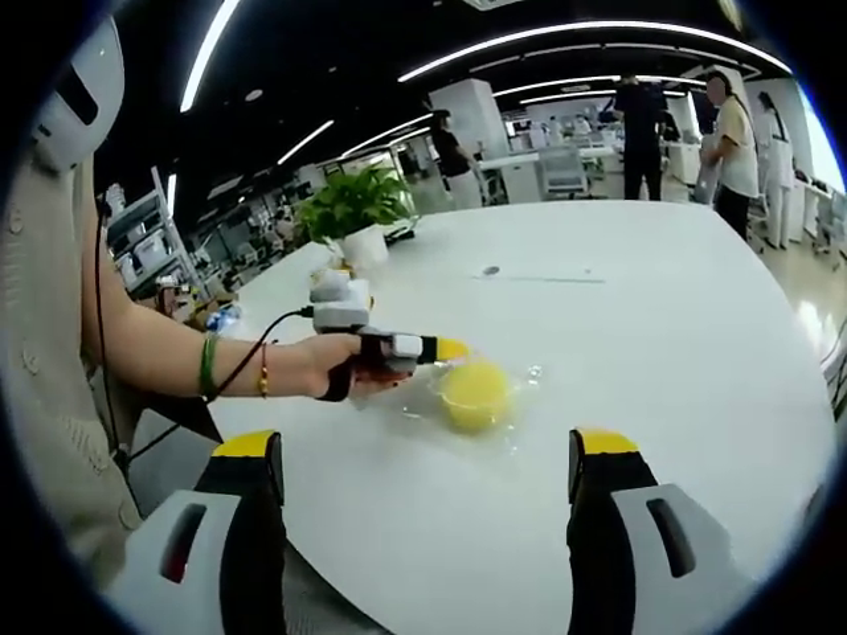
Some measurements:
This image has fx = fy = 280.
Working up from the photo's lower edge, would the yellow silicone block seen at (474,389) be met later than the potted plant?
no

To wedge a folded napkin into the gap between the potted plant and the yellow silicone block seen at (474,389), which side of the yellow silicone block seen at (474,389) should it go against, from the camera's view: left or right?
left

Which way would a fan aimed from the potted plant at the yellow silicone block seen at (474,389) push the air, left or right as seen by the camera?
right

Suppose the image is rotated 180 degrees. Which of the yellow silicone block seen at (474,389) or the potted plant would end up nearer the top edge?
the yellow silicone block

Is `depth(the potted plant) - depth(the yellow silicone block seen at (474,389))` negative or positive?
positive

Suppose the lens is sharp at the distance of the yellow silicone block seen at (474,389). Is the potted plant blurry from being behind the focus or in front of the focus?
behind the focus

